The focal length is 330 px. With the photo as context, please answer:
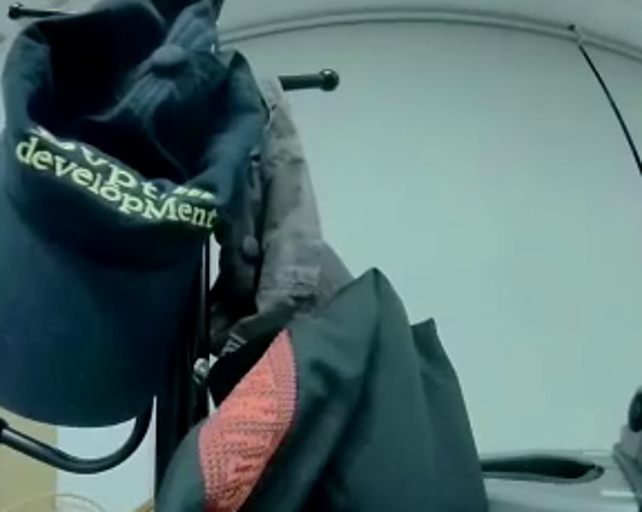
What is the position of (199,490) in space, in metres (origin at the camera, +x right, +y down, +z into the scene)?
(-0.028, 0.062, 0.070)

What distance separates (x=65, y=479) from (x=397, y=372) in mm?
1101

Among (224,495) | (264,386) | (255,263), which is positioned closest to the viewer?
(224,495)

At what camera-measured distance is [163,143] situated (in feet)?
0.513

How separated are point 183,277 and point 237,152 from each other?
0.226ft

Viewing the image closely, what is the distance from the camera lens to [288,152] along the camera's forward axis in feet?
0.772

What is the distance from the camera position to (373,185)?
1.204 meters

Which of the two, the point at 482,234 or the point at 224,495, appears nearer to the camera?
the point at 224,495

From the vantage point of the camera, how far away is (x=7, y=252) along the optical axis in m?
0.096

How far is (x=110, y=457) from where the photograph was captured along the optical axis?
161 millimetres

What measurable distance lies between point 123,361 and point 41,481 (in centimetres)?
110.7

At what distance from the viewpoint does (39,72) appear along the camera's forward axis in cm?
10.9

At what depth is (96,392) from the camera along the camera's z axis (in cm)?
10.9

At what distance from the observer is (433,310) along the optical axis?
1034 millimetres

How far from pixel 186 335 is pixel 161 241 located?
84 millimetres

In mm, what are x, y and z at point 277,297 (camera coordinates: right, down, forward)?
(-22, 21, 176)

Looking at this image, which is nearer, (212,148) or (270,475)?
(270,475)

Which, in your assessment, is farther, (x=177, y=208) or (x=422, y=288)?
(x=422, y=288)

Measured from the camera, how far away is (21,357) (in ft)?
0.299

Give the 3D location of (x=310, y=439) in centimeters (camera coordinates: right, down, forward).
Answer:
(0.0, 5.9, 10.3)

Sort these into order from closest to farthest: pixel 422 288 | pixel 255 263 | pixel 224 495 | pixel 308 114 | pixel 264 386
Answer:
1. pixel 224 495
2. pixel 264 386
3. pixel 255 263
4. pixel 422 288
5. pixel 308 114

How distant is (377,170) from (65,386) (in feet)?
3.974
